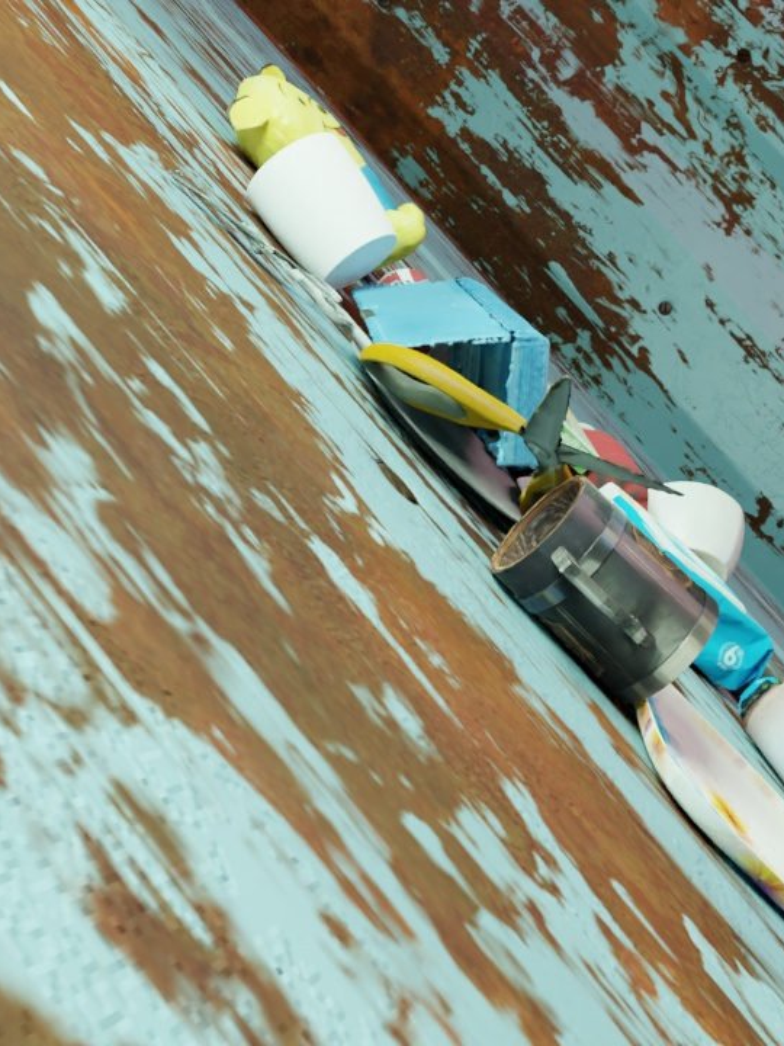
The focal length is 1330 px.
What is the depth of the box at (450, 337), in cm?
92.8
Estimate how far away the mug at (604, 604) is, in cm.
73.3
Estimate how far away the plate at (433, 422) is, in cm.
89.9
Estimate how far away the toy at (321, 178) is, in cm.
119.4
